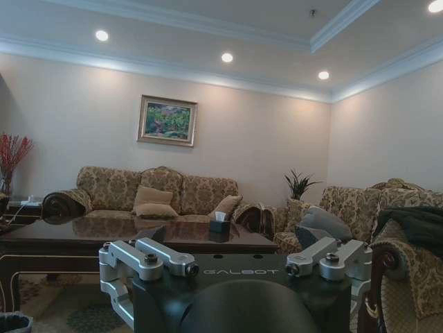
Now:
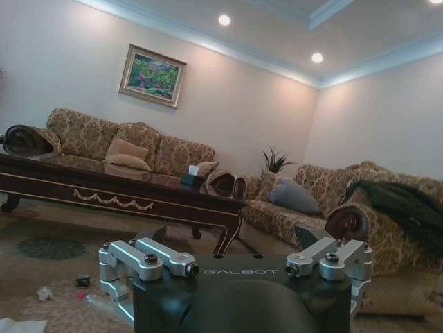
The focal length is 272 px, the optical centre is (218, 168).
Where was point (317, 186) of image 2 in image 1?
[346, 209]
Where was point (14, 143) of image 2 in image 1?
[51, 211]
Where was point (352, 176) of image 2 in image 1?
[381, 197]
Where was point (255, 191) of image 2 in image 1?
[283, 222]
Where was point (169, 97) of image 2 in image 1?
[185, 137]
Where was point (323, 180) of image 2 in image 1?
[351, 202]
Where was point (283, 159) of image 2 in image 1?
[306, 179]
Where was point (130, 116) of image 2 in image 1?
[151, 161]
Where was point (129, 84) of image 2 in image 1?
[146, 132]
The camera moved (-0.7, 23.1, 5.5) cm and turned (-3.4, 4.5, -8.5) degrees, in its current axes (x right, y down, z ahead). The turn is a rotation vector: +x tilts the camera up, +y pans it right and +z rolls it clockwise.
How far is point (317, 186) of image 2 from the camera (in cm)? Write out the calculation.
In image 1: (346, 209)
Lens distortion: small
With the camera's turn undone = (346, 209) rotated by (3.4, -4.5, 8.5) degrees = (314, 208)
Shift in y = 208 − 186 = 22 px
Pixels from centre = 208 − 168 = 40 px
Depth = (focal length × move down − pixels from centre × move ahead) / shift = (272 × 23.1 − 40 × 5.5) / 22 = (6283.2 − 220) / 22 = 6063.2 / 22 = 275.6 cm
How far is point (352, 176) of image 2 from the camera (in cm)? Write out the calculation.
In image 1: (381, 197)
Lens distortion: small
With the camera's turn undone = (381, 197) rotated by (3.4, -4.5, 8.5) degrees = (348, 201)
Shift in y = 201 − 176 = 25 px
Pixels from centre = 201 − 168 = 33 px
Depth = (focal length × move down − pixels from centre × move ahead) / shift = (272 × 23.1 − 33 × 5.5) / 25 = (6283.2 − 181.5) / 25 = 6101.7 / 25 = 244.1 cm
